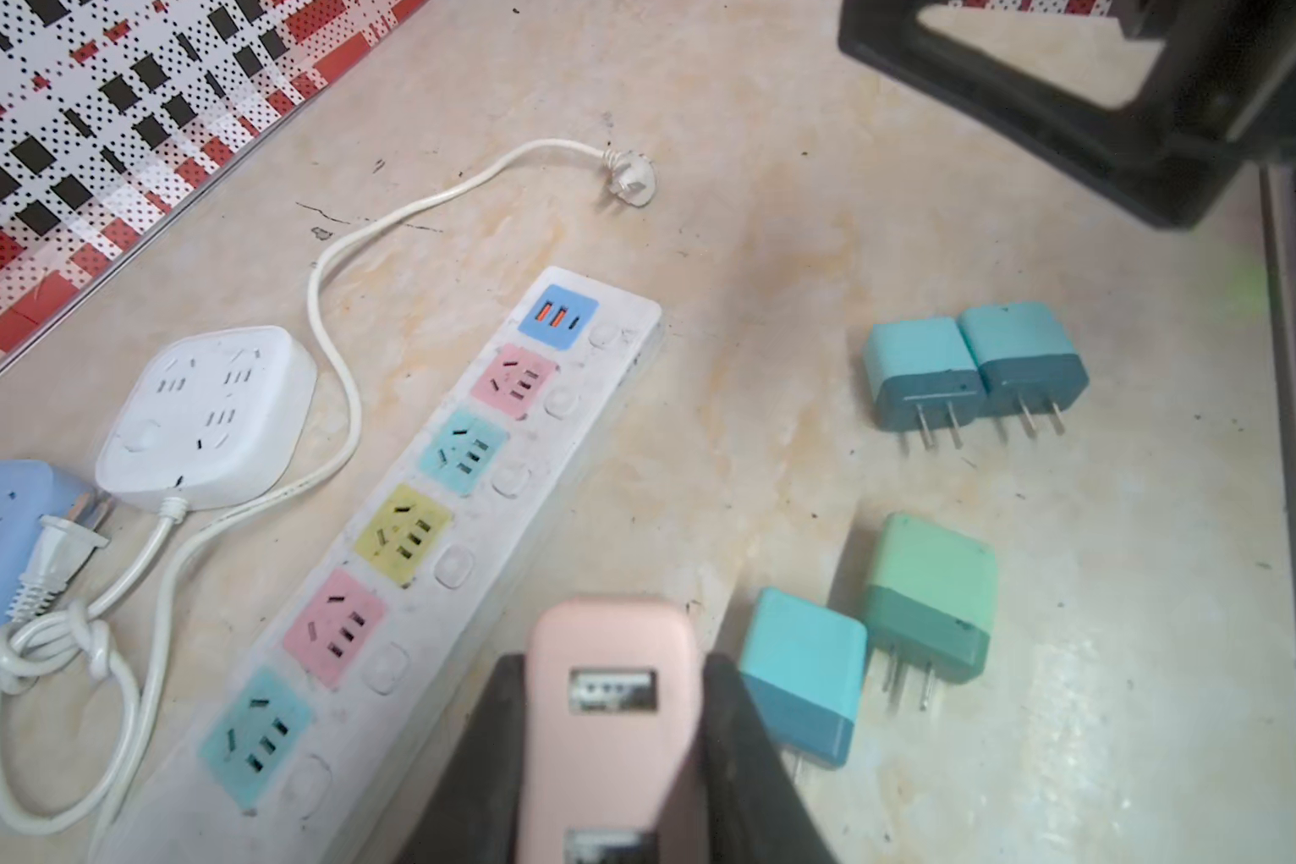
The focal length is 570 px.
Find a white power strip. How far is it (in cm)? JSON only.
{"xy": [266, 796], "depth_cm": 20.6}
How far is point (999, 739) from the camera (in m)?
0.21
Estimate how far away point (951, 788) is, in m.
0.20
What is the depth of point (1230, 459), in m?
0.24
